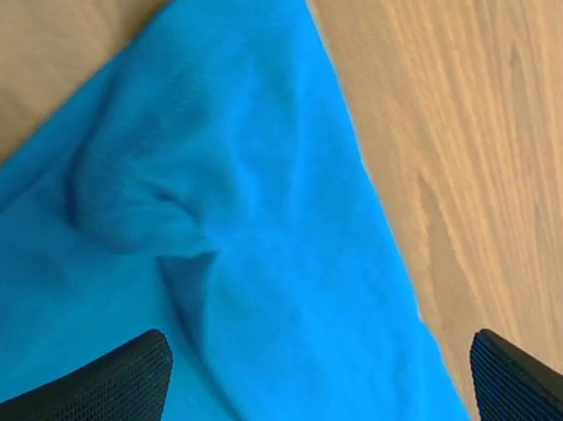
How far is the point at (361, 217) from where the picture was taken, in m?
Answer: Somewhere near 0.240 meters.
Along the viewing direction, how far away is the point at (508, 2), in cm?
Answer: Roughly 28.7 centimeters from the viewpoint.
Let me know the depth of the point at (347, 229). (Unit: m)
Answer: Close to 0.237 meters.
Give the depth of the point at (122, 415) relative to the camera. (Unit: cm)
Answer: That's 12.0 centimeters.
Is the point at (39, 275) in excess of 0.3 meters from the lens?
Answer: no
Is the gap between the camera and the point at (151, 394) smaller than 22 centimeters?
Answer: yes
